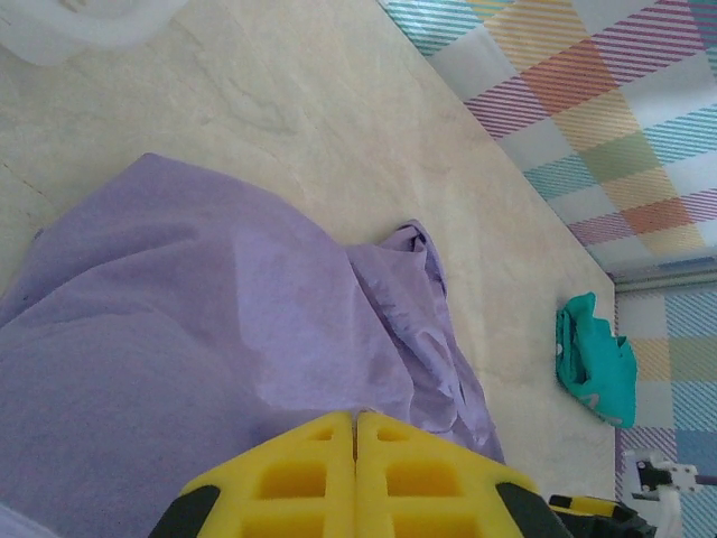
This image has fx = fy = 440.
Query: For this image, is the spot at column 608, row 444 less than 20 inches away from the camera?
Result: no
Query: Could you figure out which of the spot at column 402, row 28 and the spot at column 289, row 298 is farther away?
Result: the spot at column 402, row 28
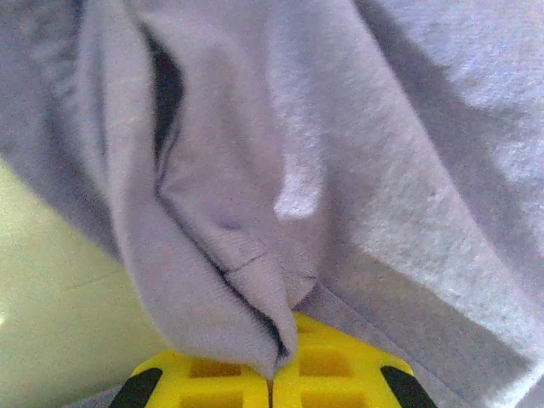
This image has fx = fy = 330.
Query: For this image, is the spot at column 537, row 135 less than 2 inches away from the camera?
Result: no
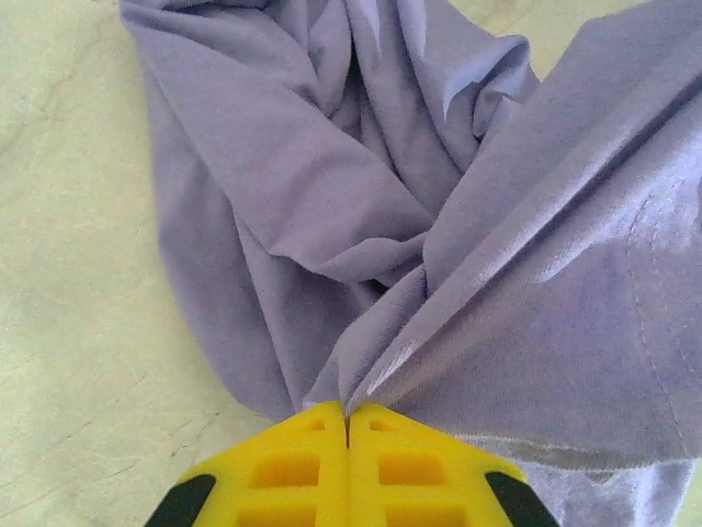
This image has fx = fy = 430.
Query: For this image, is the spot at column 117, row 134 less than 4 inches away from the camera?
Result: no
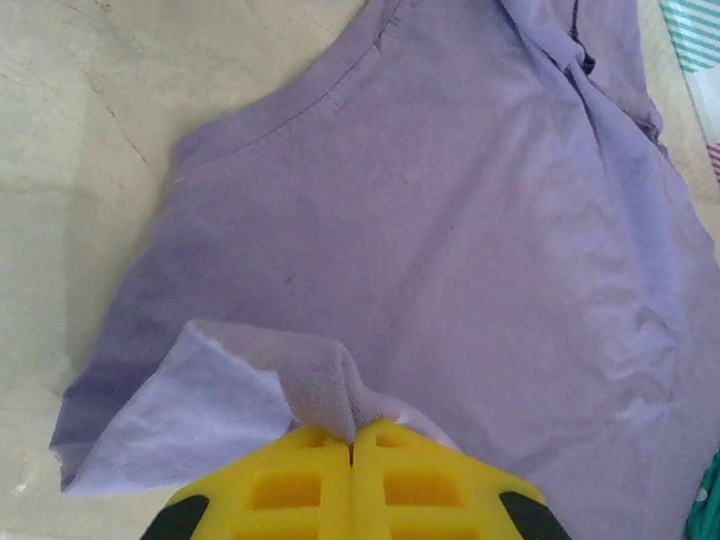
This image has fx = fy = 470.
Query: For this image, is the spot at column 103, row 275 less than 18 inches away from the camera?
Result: yes
